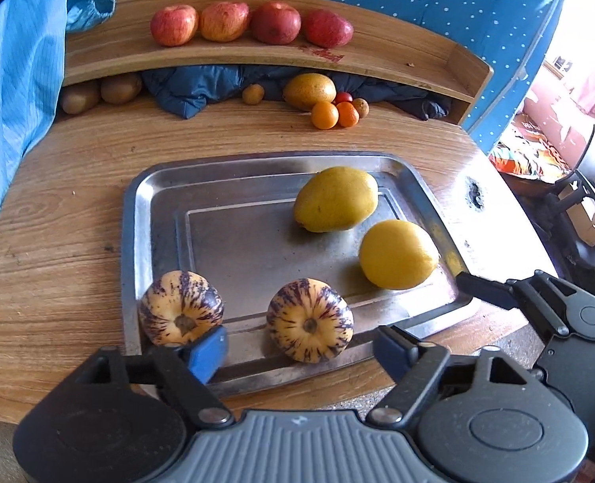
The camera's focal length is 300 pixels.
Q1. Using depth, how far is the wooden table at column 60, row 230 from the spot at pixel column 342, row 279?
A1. That's roughly 25.7 cm.

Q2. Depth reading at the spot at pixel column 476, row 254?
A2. Somewhere near 28.8 cm.

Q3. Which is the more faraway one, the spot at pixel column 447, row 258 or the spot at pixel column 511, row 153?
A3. It would be the spot at pixel column 511, row 153.

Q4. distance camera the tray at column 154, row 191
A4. It's roughly 24.1 cm from the lens.

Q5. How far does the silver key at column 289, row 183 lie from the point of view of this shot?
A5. I can't spot any silver key.

